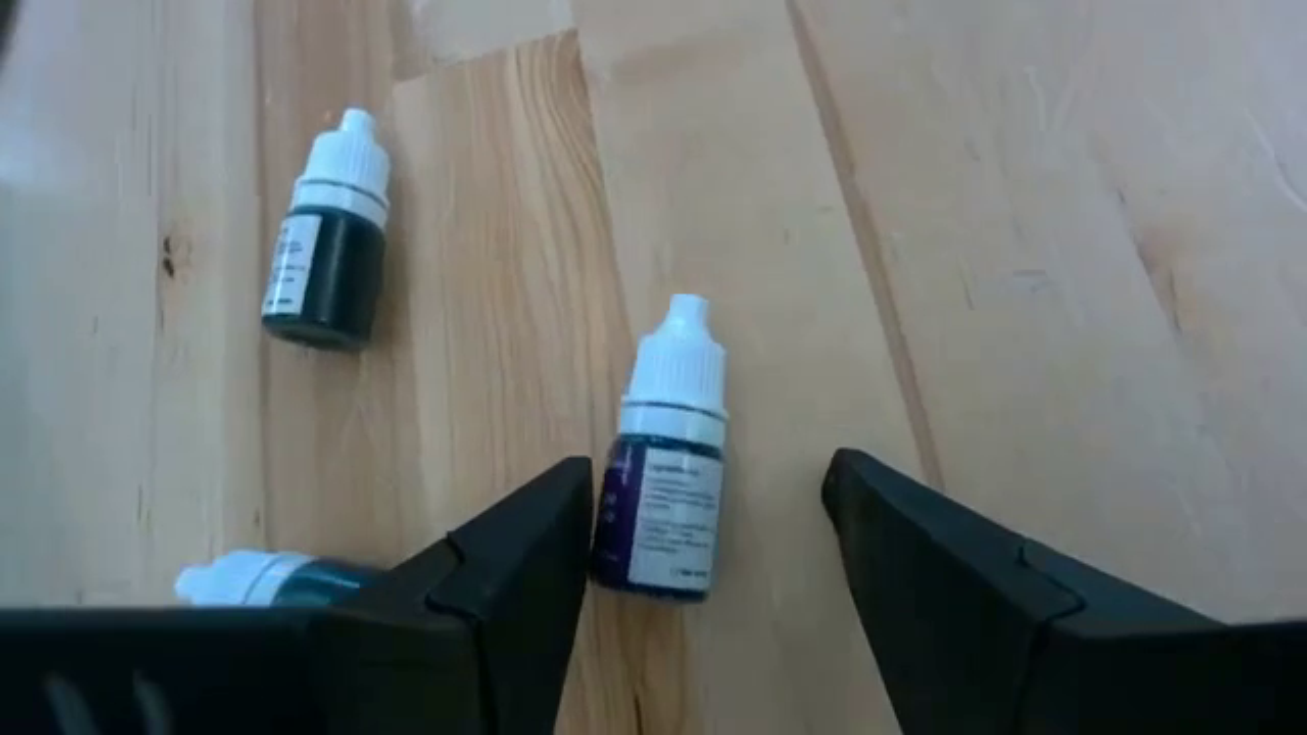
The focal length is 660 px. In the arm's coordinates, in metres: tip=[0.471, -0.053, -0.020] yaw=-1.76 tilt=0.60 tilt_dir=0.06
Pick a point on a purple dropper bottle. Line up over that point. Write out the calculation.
Purple dropper bottle: at (664, 480)
Going straight down, the gripper lands at: (718, 489)
Error right in the picture ≈ -0.006 m
Error up in the picture ≈ 0.000 m
Picture right, in the arm's axes = (cos(yaw), sin(yaw)) = (cos(-1.76), sin(-1.76)) = (-0.188, -0.982)
Picture up, in the arm's axes = (-sin(yaw), cos(yaw)) = (0.982, -0.188)
Move = error right × picture right + error up × picture up = -0.006 × (-0.188, -0.982) + 0.000 × (0.982, -0.188) = (0.001, 0.006) m
Goal = tip + move = (0.471, -0.053) + (0.001, 0.006) = (0.472, -0.047) m
Length of the move = √(0.001² + 0.006²) = 0.006 m
Already lined up (within 0.02 m)? 0.006 < 0.02, so yes
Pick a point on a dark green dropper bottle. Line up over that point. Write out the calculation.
Dark green dropper bottle: at (327, 225)
Going straight down, the gripper lands at: (718, 489)
Error right in the picture ≈ -0.062 m
Error up in the picture ≈ 0.043 m
Picture right, in the arm's axes = (cos(yaw), sin(yaw)) = (cos(-1.76), sin(-1.76)) = (-0.188, -0.982)
Picture up, in the arm's axes = (-sin(yaw), cos(yaw)) = (0.982, -0.188)
Move = error right × picture right + error up × picture up = -0.062 × (-0.188, -0.982) + 0.043 × (0.982, -0.188) = (0.054, 0.053) m
Goal = tip + move = (0.471, -0.053) + (0.054, 0.053) = (0.525, 0.000) m
Length of the move = √(0.054² + 0.053²) = 0.076 m
Already lined up (within 0.02 m)? 0.076 ≥ 0.02, so no
